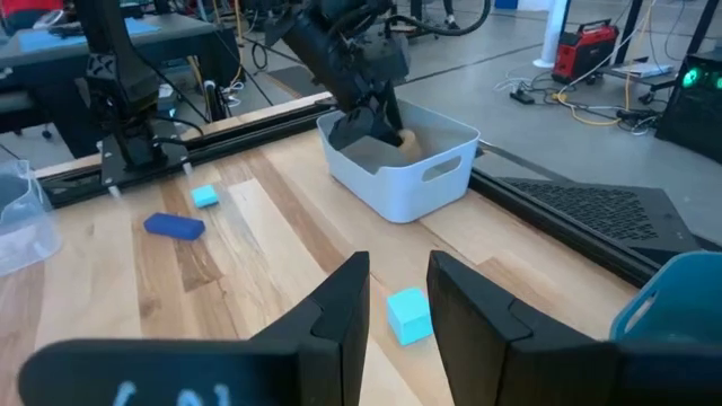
(1) If you rotated this photo by 180 degrees, would the cube seen at (204, 195) be the lower of the two, compared with the block seen at (407, 303)?
Solution: yes
(2) Suppose a laser rangefinder on the camera measures both. Which reflection returns later, the cube seen at (204, 195) or the block seen at (407, 303)?
Solution: the cube
(3) With only the camera's flash lighting them and equally reflective surfaces, which should I tell someone will look brighter, the block seen at (407, 303) or the cube seen at (204, 195)?
Solution: the block
(4) If the robot was trying to centre the teal bin seen at (675, 303), did its aim overshoot to the left?
Solution: yes
(5) Which side edge of the image does the block seen at (407, 303) fail to be nearer to than the cube seen at (204, 195), left or right?
Solution: left
